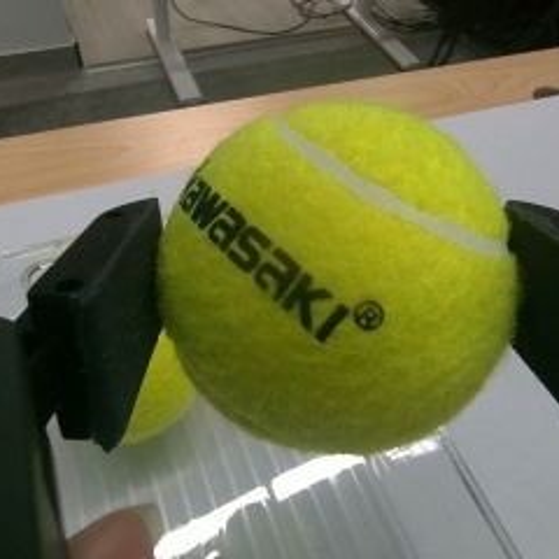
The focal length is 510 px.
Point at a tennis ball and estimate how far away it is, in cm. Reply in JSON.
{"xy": [336, 269], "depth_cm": 8.1}
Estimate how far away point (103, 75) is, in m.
1.583
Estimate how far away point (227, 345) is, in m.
0.088
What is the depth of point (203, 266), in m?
0.090
